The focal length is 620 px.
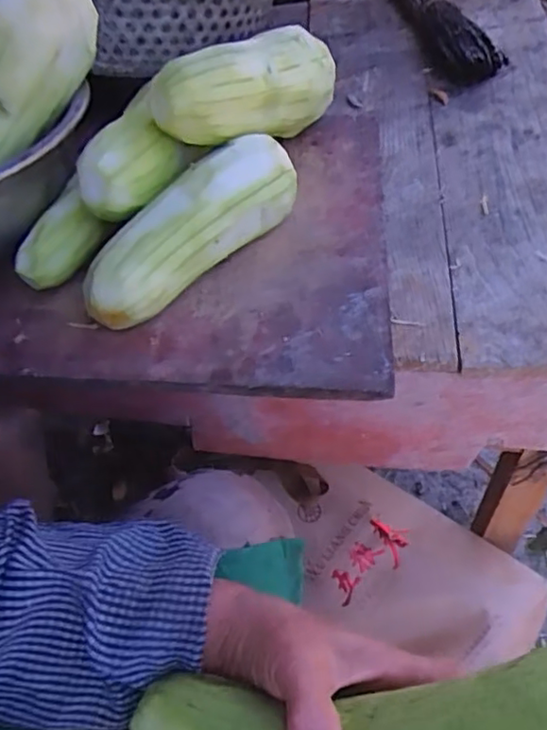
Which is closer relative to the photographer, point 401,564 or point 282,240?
point 282,240

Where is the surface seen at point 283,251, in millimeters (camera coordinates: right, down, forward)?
(9, -98, 536)

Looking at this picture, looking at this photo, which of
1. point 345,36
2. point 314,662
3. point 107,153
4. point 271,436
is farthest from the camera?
point 345,36

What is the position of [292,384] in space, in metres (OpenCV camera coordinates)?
(0.013, 0.014, 0.436)

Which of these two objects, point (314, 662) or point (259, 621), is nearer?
point (314, 662)

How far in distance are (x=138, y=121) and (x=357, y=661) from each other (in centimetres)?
42.2

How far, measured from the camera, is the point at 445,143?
2.202 feet

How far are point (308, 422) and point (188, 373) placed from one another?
155mm

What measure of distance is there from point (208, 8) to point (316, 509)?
0.540 m

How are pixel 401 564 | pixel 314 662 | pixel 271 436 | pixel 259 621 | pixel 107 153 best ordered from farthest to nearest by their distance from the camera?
pixel 401 564, pixel 271 436, pixel 107 153, pixel 259 621, pixel 314 662

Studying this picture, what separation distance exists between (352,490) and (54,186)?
1.524 ft

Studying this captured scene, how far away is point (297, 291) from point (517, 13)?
2.060 ft

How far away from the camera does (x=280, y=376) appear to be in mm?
439

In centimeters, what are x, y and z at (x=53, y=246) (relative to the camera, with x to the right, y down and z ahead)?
(-16.5, -8.9, 47.4)

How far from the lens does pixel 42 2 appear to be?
1.496 feet

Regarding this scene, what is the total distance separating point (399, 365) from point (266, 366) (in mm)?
103

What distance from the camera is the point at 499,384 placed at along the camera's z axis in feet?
1.582

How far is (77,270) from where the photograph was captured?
49.2cm

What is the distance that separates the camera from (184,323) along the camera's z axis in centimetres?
47.5

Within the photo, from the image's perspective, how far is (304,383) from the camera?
436 millimetres

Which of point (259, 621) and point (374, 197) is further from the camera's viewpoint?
point (374, 197)

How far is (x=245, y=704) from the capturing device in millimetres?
323

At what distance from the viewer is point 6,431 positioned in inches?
30.18
